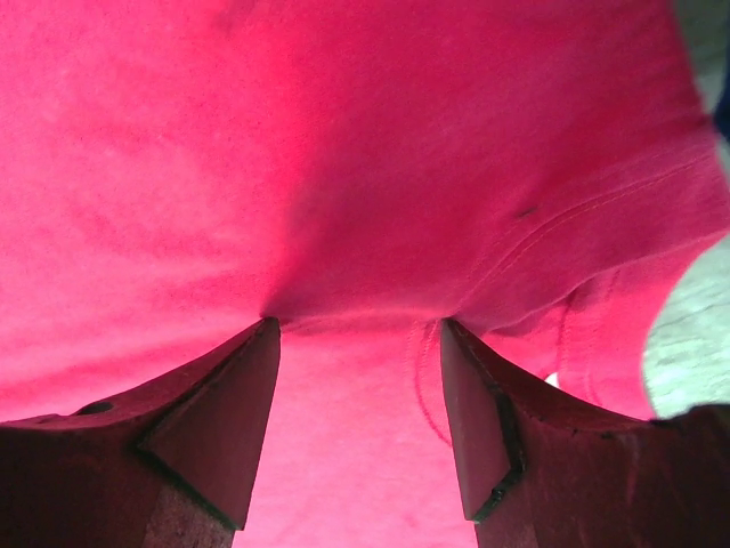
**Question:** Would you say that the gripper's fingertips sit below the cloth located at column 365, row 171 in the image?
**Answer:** yes

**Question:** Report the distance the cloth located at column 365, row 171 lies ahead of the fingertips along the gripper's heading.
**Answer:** 1.0 cm

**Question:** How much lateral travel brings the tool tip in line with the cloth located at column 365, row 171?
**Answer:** right 0.3 cm

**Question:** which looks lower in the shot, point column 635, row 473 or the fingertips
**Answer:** point column 635, row 473

